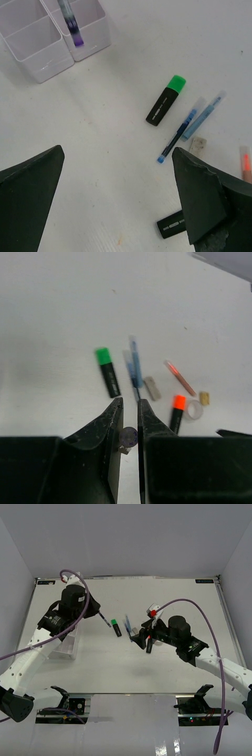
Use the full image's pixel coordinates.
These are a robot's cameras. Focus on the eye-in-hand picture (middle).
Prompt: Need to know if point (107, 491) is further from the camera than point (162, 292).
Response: No.

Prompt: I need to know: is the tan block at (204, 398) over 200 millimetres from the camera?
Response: Yes.

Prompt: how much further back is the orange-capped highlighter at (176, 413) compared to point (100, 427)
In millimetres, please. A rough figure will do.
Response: 386 millimetres.

